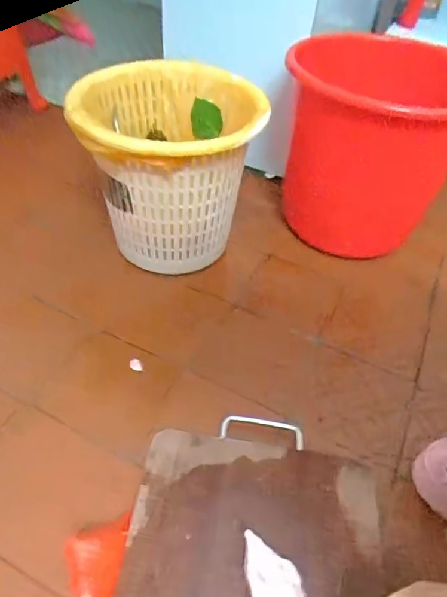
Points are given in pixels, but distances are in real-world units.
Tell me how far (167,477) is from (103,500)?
0.08 metres

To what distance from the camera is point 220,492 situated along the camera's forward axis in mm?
482

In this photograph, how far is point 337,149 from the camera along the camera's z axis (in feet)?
2.62

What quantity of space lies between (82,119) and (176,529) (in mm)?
494

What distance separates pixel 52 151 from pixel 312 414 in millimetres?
1073

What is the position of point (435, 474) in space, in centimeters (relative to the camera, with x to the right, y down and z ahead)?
(24.0, 19.9, 50.1)

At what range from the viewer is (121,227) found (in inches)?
27.95

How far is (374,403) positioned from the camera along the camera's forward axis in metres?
0.61

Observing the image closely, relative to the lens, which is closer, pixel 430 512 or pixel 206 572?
pixel 206 572

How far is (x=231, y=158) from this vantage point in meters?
0.63

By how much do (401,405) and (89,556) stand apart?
0.43 meters

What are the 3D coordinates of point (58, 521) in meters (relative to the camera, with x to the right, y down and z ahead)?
(-0.178, 0.241, 0.479)

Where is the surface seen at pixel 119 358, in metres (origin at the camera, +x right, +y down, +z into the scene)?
(-0.147, 0.085, 0.624)

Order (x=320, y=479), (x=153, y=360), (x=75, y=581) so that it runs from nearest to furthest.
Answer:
(x=75, y=581) < (x=320, y=479) < (x=153, y=360)

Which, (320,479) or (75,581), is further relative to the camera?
(320,479)

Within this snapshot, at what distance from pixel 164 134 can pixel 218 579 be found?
71.1 cm

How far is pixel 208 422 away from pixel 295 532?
167 mm

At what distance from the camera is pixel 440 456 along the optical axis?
0.51 metres

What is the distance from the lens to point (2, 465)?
20.38 inches

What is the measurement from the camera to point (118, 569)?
41.2cm

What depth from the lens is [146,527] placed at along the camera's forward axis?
451 millimetres

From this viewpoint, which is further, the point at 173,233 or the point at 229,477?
the point at 173,233

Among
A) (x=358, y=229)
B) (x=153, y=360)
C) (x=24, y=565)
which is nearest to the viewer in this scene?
(x=24, y=565)
